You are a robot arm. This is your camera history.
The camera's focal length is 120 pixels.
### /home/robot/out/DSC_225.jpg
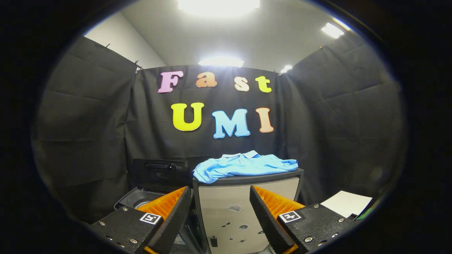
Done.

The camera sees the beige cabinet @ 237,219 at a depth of 34.9 centimetres.
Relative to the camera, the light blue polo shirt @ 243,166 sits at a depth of 44.5 centimetres.
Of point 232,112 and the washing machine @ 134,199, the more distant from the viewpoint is point 232,112.
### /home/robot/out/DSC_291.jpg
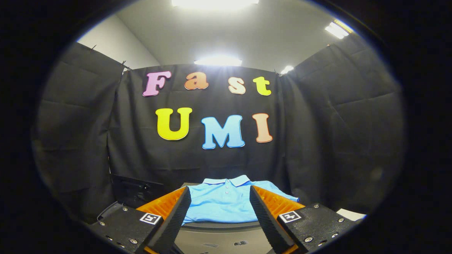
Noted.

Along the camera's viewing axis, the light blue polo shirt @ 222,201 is 29.0 centimetres out.
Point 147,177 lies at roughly 80.3 centimetres from the camera.
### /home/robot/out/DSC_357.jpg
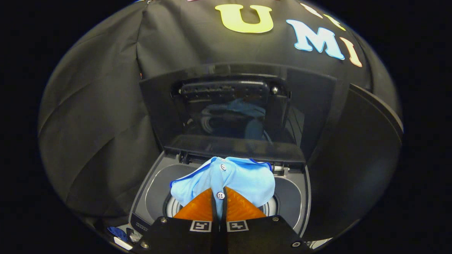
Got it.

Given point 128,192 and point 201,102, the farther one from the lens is point 128,192.
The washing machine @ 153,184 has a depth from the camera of 22.2 centimetres.
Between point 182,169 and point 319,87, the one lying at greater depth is point 182,169.
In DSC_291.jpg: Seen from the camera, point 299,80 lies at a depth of 91.8 centimetres.
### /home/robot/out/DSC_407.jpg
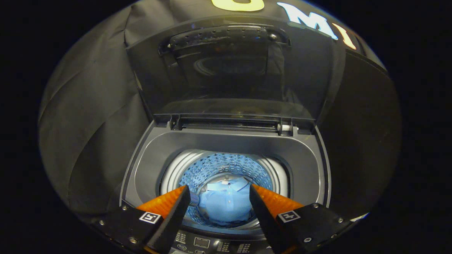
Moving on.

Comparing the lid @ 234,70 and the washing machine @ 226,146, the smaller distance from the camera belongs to the lid.
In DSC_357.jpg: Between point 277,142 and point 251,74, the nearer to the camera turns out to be point 251,74.
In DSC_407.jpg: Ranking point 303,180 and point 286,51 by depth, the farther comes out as point 303,180.
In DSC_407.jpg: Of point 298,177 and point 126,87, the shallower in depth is point 298,177.
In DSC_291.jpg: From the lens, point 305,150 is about 81.1 centimetres away.
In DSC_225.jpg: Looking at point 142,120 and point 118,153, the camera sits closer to point 118,153.
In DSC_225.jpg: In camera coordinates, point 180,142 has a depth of 108.7 centimetres.
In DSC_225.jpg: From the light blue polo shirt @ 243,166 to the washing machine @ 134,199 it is 64.5 centimetres.
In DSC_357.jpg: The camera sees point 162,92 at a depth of 20.9 centimetres.
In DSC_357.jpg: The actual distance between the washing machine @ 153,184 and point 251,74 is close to 32.6 centimetres.
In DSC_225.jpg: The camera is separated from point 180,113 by 113.7 centimetres.
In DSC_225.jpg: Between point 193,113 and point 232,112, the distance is 38.5 centimetres.
